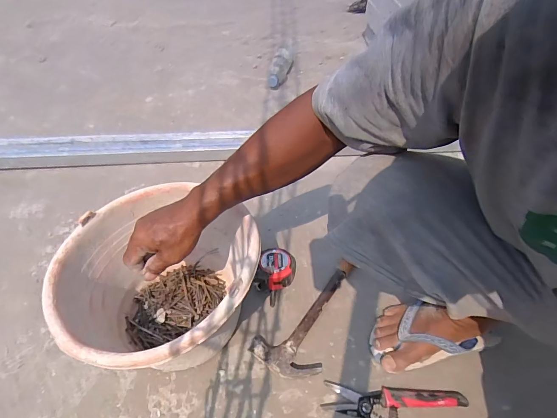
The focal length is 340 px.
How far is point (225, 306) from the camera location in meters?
0.41

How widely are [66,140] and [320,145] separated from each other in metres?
0.80

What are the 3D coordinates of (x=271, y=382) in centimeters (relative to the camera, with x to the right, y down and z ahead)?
(-1.2, 27.3, 53.5)

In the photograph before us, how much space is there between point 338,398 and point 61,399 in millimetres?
423

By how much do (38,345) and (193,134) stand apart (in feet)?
1.90

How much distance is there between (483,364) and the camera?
1.814 ft

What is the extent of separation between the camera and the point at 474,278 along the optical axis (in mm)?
344

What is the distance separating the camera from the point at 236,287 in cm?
41.6

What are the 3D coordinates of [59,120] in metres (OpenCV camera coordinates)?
(-0.671, -0.270, 1.040)

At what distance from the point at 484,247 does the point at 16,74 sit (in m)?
1.60

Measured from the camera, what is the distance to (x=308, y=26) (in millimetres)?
1521

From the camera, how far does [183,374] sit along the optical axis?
540mm

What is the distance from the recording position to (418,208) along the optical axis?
0.32 m

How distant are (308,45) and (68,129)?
95.9 cm

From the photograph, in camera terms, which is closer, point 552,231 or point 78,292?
point 552,231

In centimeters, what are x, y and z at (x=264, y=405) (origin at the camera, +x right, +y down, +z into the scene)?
(-2.2, 29.8, 51.5)

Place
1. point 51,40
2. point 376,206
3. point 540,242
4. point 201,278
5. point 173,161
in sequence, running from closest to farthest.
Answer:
point 540,242 → point 376,206 → point 201,278 → point 173,161 → point 51,40

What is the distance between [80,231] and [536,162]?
0.53 meters

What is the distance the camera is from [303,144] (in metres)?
0.39

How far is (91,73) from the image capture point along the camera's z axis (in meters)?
1.22

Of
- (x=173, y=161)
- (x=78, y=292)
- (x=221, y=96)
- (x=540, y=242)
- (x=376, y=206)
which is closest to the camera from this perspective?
(x=540, y=242)

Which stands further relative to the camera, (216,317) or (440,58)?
(216,317)

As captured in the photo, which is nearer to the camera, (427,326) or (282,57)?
(427,326)
